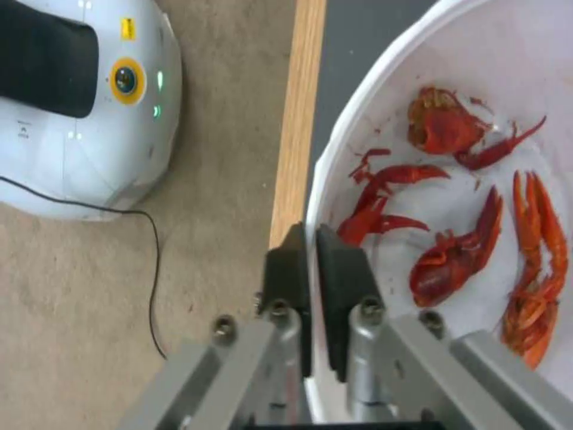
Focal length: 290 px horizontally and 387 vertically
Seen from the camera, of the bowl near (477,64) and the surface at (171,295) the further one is the surface at (171,295).
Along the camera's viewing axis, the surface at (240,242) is 41.0in out.
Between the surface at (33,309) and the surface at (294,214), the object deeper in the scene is the surface at (33,309).
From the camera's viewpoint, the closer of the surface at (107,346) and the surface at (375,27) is the surface at (375,27).
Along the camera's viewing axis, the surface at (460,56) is 6.4in out.
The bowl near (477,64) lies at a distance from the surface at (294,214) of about 5.5in.
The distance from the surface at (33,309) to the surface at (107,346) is 11.2in.
